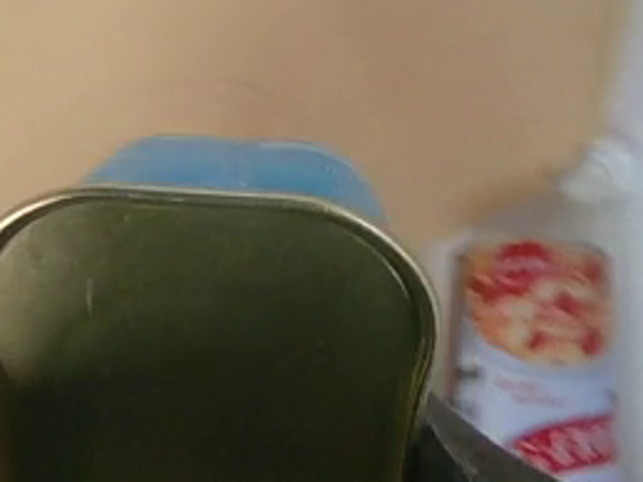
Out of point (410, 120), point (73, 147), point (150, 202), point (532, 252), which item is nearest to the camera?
point (150, 202)

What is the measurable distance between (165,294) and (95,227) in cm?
1.1

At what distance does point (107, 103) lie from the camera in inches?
10.47

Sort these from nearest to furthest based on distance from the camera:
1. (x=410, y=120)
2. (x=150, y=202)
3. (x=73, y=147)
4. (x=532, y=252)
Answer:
(x=150, y=202)
(x=73, y=147)
(x=410, y=120)
(x=532, y=252)

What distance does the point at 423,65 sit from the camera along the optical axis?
0.32m

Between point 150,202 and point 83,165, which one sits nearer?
point 150,202

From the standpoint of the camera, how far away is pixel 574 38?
1.154 feet

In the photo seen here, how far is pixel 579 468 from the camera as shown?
1.178 feet

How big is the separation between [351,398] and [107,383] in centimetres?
2.8

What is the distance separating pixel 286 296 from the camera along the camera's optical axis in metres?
0.11

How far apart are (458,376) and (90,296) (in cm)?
29.8

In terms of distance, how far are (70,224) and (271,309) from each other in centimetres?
2.4

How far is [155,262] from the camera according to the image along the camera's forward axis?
0.344 feet

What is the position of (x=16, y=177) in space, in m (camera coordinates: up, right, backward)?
(0.019, -0.089, -0.275)

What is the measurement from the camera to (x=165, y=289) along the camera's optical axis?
10.5 centimetres

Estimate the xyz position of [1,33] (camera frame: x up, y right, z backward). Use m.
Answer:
(0.050, -0.077, -0.226)

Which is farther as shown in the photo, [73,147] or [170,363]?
[73,147]

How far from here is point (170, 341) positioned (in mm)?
107

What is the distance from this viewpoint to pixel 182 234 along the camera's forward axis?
104 mm

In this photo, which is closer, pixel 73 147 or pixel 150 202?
pixel 150 202

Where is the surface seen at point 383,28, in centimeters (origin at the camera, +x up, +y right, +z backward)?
(6.3, 1.8, -29.7)

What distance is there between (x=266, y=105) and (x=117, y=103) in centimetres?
5.3

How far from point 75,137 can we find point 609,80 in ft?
0.72
